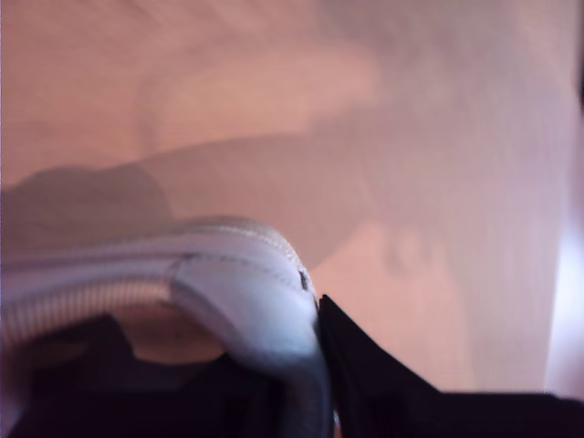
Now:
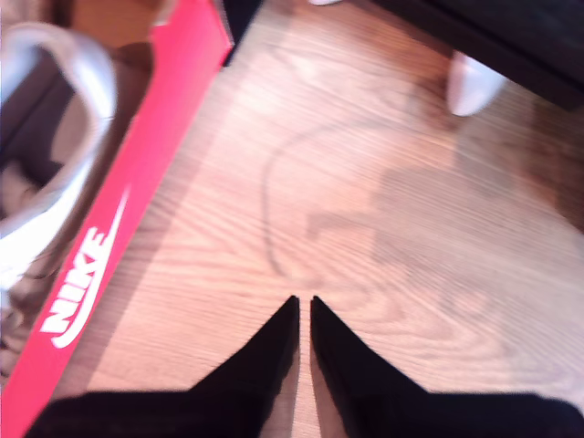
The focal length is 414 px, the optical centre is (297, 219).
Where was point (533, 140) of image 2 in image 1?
out of view
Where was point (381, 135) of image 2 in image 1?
out of view
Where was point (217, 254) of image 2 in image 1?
out of view
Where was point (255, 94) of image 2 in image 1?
out of view
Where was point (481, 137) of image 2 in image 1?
out of view
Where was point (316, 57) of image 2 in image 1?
out of view
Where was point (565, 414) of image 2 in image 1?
on the gripper
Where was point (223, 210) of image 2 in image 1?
out of view
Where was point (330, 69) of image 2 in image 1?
out of view
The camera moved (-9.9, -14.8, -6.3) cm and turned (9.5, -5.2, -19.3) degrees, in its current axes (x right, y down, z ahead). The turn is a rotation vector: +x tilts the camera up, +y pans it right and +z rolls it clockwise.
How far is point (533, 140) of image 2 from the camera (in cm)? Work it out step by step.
Match in image 1: out of view, so can't triangulate
Depth: about 31.2 cm
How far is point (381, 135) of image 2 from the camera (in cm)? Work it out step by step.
Match in image 1: out of view, so can't triangulate
Depth: about 30.6 cm
